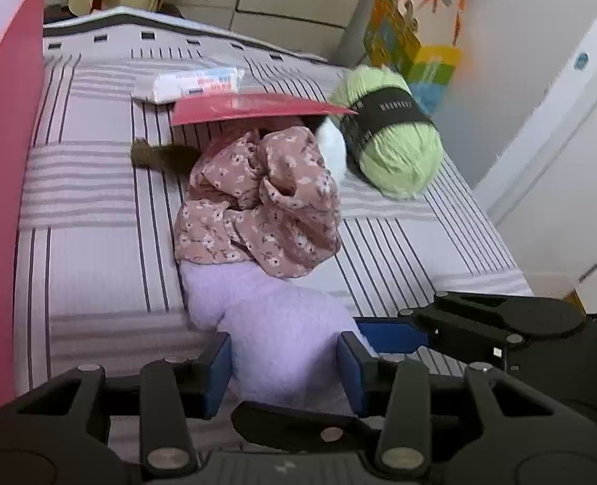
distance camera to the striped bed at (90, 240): 8.2 inches
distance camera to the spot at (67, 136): 9.7 inches
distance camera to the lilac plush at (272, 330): 6.0 inches
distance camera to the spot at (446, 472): 2.1 inches
